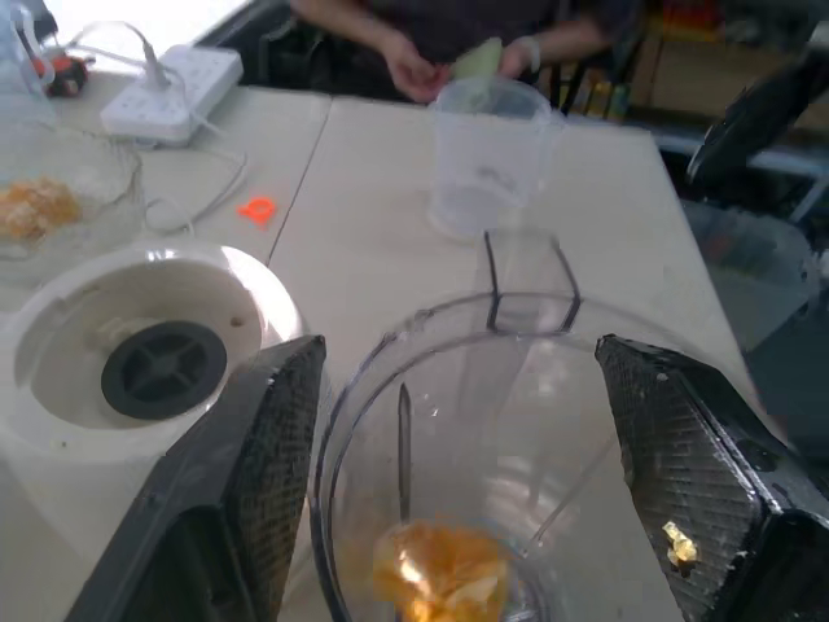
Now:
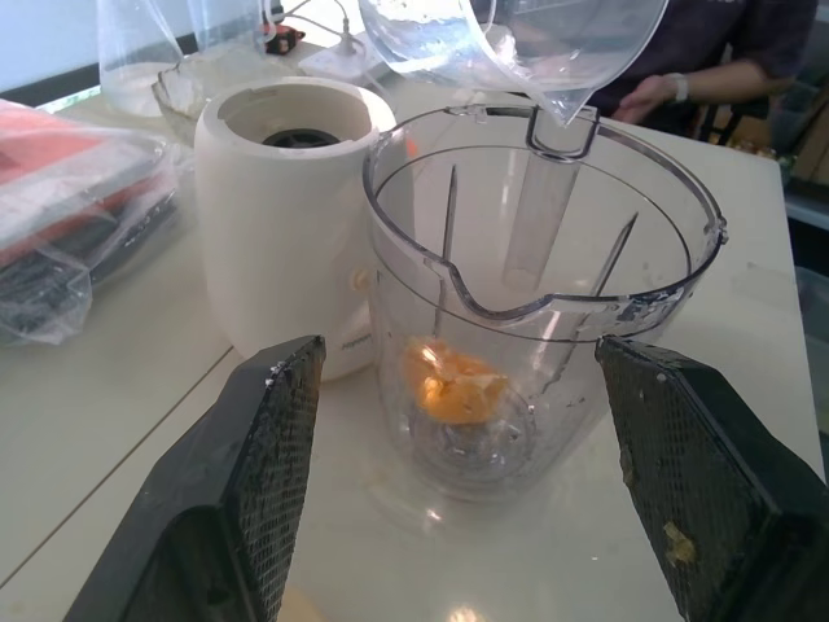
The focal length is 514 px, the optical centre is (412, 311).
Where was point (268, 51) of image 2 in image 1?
[50, 94]
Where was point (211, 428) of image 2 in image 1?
on the gripper
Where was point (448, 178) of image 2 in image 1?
[397, 396]
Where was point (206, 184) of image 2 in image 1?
[32, 484]
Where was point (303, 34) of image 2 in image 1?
[93, 60]
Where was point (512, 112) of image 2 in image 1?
[467, 305]
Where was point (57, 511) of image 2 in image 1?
out of view
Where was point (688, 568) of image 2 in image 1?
on the gripper
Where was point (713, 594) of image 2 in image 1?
on the gripper
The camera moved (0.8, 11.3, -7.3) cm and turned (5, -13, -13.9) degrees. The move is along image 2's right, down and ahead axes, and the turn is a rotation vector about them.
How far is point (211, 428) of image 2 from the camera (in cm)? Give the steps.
Same point in image 1: it moves with the camera, so can't triangulate
Depth by eye ~ 6.6 cm
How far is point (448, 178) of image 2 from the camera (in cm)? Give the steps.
Same point in image 1: (397, 396)
Lens distortion: small
Without the rotation = (397, 396) rotated by (-5, 13, 13.9) degrees = (488, 452)
Shift in y = 452 - 178 = 274 px
Pixels from centre = 452 - 311 = 141 px
Depth = (focal length * move down - pixels from centre * move ahead) / shift = (514 * 11.3 - 141 * (-7.3)) / 274 = (5808.2 - (-1029.3)) / 274 = 6837.5 / 274 = 25.0 cm
